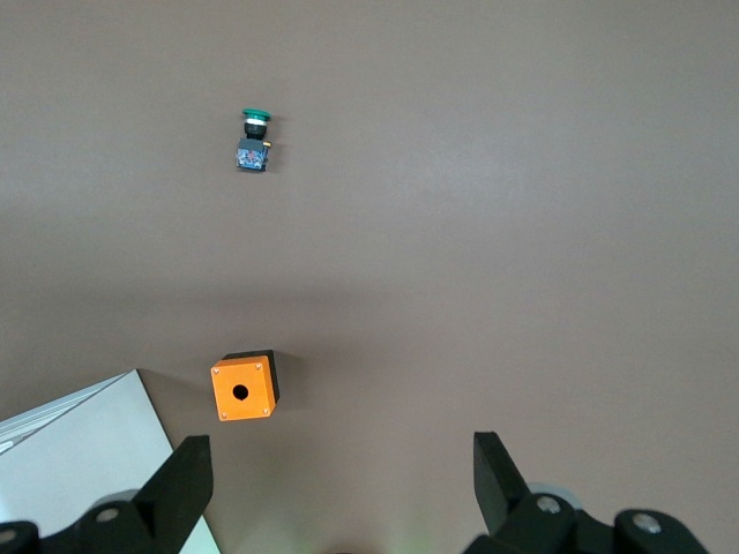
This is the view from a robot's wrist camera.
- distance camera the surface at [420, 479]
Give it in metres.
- 0.690 m from the camera.
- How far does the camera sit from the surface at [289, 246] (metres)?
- It's roughly 0.645 m from the lens.
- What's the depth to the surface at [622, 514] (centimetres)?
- Roughly 10.1 cm.
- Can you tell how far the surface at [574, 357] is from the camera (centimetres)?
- Estimated at 65.8 cm.
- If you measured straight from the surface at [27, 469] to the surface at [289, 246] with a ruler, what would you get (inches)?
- That's roughly 15.1 in.
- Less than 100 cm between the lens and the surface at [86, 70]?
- Yes.
